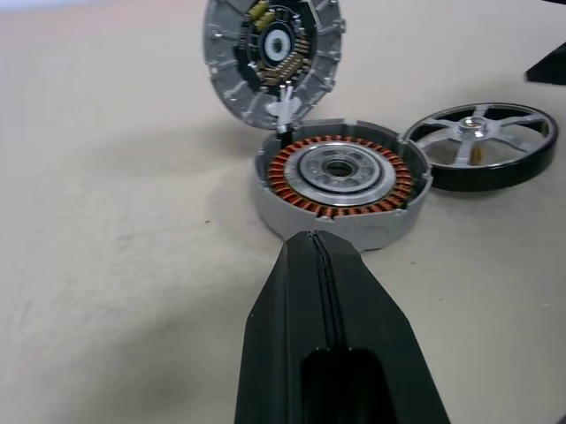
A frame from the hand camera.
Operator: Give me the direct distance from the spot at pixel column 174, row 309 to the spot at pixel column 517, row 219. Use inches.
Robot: 7.3 in
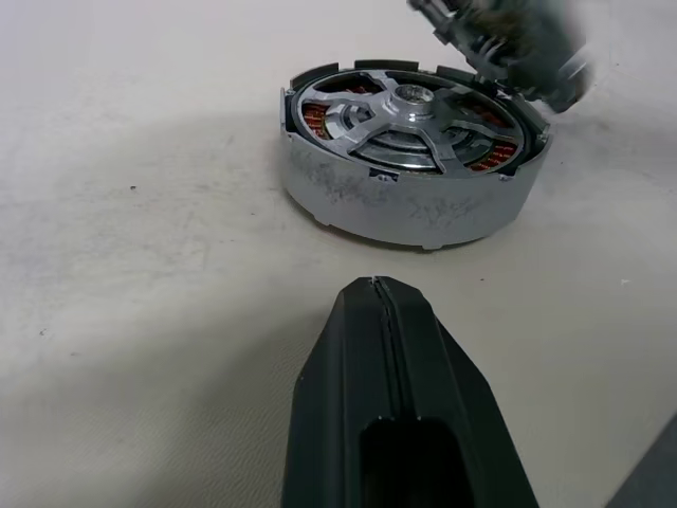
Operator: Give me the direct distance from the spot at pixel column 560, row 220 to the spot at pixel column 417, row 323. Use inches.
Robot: 4.1 in
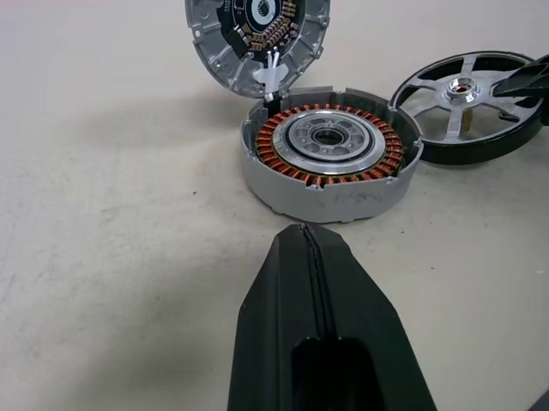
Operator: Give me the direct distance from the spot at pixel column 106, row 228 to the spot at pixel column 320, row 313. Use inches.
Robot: 5.5 in
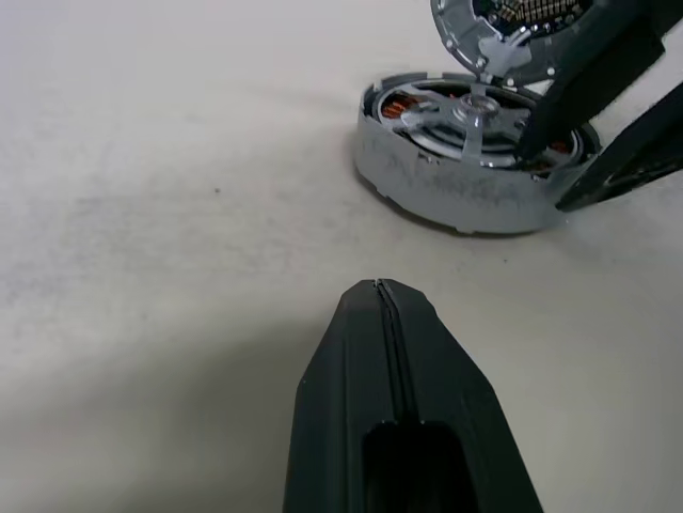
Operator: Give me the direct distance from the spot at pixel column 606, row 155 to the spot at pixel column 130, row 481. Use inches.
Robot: 5.9 in
